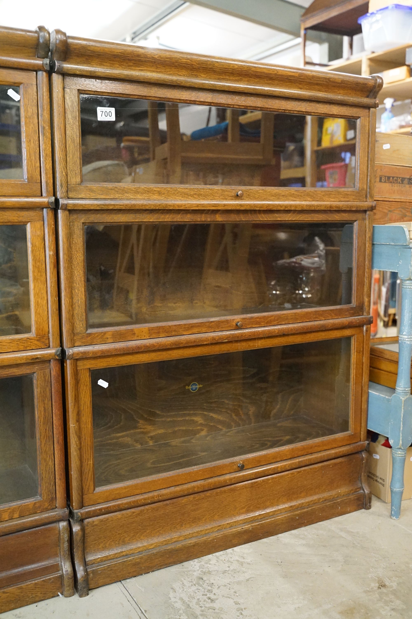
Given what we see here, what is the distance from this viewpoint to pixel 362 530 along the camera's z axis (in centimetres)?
194

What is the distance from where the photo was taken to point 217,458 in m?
1.82

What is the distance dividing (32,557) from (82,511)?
0.19 meters

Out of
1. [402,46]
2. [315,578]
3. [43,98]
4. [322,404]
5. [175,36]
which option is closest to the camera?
[43,98]

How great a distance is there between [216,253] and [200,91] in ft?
1.74

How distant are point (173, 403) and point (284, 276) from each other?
640 millimetres

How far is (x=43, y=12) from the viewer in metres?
4.70

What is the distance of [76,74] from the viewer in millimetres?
1415

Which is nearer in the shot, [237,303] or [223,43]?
[237,303]

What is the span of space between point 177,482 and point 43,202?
962 mm

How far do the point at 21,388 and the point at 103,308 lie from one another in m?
0.33

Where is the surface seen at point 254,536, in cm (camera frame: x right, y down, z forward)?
(17, 81, 186)

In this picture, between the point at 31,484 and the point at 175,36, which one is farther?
the point at 175,36

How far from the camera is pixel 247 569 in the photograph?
1.70m

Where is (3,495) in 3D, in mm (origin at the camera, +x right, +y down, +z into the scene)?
(-589, 543, 1521)

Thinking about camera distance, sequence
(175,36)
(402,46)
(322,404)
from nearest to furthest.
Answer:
(322,404) < (402,46) < (175,36)

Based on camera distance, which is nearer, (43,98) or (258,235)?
(43,98)

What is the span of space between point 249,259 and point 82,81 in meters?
0.83

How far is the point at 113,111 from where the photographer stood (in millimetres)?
1510

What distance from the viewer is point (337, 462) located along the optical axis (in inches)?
79.4

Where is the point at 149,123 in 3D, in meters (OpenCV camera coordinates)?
(-0.17, -0.56, 1.58)

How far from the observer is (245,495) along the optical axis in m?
1.83

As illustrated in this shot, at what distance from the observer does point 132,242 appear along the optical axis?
5.33 ft
